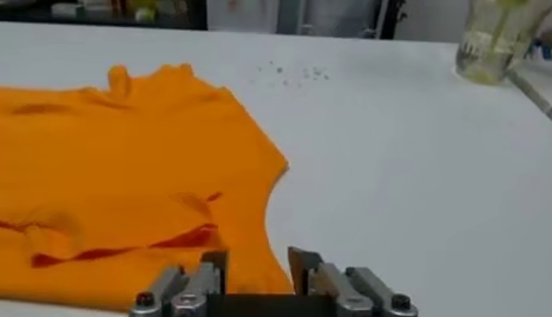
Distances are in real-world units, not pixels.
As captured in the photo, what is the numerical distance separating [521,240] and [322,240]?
16.4 centimetres

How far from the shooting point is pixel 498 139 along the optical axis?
45.9 centimetres

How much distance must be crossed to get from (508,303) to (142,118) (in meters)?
0.390

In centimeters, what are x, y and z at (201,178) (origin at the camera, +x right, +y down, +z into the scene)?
(-7.1, 1.9, 36.5)

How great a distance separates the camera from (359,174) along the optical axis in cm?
39.0

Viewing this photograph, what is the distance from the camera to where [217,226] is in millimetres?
318

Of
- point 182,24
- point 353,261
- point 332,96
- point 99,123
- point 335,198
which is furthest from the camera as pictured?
point 182,24

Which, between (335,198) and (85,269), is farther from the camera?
(335,198)

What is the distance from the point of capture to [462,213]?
1.166ft

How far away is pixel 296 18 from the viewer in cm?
195.4

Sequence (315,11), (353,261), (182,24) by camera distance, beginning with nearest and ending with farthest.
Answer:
(353,261)
(182,24)
(315,11)

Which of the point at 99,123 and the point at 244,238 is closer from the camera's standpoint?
the point at 244,238

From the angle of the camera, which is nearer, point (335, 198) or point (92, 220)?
point (92, 220)

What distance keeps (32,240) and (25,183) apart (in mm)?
79

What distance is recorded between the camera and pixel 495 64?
1.827ft

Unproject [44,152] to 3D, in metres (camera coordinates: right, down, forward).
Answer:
(-0.239, -0.006, 0.382)

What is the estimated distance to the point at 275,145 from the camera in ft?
1.386

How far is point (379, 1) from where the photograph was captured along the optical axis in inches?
72.17

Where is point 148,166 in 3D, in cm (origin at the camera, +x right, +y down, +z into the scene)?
(-12.6, 0.8, 37.5)

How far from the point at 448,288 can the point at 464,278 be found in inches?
0.67

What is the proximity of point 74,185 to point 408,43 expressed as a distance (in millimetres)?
588

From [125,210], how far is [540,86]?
56.5cm

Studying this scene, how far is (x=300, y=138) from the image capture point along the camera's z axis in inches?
17.22
